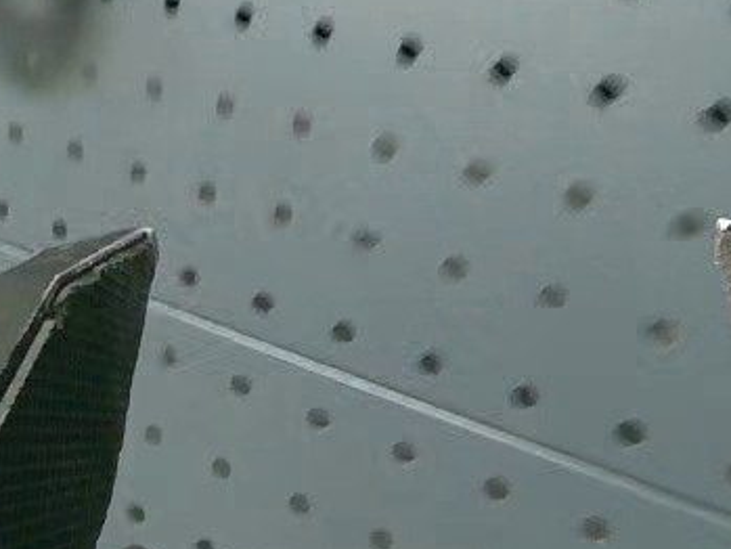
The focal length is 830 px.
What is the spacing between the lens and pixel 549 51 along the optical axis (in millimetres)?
184

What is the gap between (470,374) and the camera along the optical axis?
8.05 inches

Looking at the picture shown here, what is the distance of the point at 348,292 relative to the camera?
0.703 feet

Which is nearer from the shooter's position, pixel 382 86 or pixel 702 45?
pixel 702 45

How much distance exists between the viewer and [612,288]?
0.187 metres

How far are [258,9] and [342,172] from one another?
4.9cm

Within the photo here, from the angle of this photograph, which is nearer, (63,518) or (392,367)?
(63,518)

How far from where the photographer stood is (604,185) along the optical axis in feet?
0.604

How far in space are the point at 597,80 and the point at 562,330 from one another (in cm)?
5.8

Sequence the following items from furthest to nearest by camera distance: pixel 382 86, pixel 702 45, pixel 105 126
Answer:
pixel 105 126 > pixel 382 86 > pixel 702 45

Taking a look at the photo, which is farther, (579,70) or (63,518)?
(579,70)

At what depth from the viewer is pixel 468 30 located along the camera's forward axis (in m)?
0.190

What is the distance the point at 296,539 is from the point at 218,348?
2.20 inches

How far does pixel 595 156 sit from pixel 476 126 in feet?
0.094

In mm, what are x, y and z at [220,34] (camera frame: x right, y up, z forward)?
(-39, 64, 216)

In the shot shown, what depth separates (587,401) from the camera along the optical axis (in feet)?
0.635

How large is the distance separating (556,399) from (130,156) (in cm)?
13.3

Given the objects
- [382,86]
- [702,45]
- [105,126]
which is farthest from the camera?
[105,126]

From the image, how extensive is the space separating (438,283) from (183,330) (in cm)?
7.8

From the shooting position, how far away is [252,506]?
9.23 inches

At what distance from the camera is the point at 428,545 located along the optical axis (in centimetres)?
21.5

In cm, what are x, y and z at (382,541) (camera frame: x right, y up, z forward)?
(0.4, -6.9, 22.0)

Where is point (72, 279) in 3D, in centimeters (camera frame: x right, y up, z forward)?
(-2.8, 0.0, 8.0)
